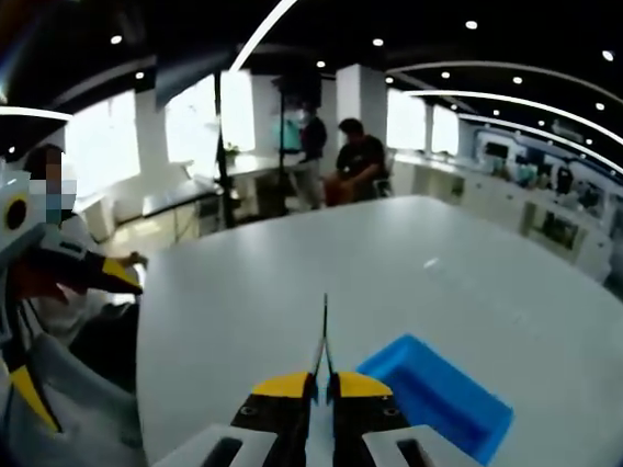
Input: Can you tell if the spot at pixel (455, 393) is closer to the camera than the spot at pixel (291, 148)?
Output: yes
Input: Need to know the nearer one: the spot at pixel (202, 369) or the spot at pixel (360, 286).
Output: spot at pixel (202, 369)
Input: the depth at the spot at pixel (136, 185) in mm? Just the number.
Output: 3170
